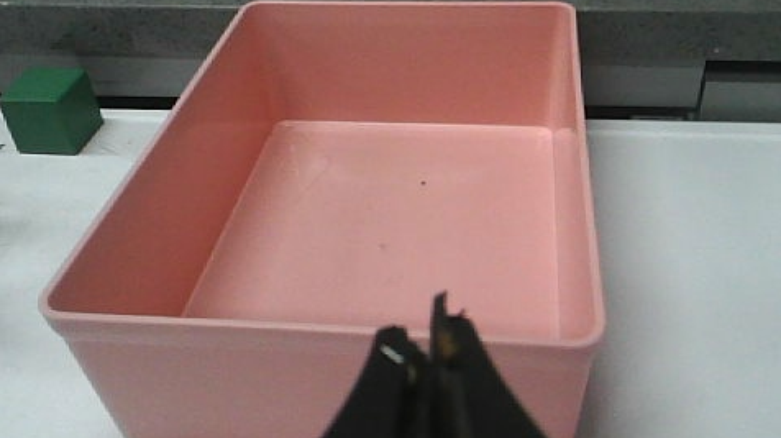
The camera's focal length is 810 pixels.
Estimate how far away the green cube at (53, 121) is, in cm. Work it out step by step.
True size ~ 7.2 cm
Edge pixels: (35, 67), (64, 152)
Size in the image = sqrt((64 - 35)**2 + (152 - 67)**2) = 90 px
Depth = focal length * true size / size in the image = 810 * 7.2 / 90 = 64.8 cm
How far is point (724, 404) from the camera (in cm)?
42.1
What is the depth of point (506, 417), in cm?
8.6
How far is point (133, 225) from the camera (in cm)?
42.7
